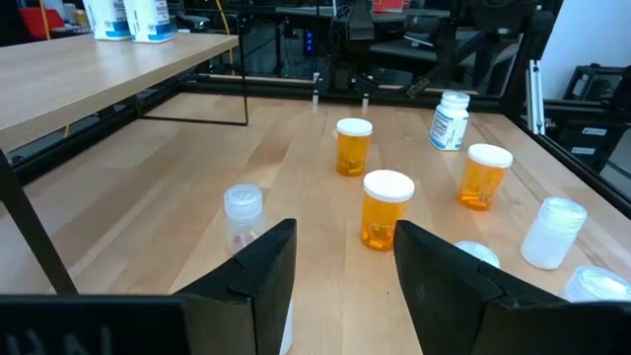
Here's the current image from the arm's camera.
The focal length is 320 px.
Give your best guess for how wide the white bottle at (450, 116) is. Answer: Approximately 49mm
What is the length of the orange bottle at (489, 158) at its widest or tallest, whichever is longer? Answer: Approximately 76mm
Quick one: the orange bottle at (489, 158) or the white bottle at (450, 116), which is farther out from the camera? Answer: The white bottle
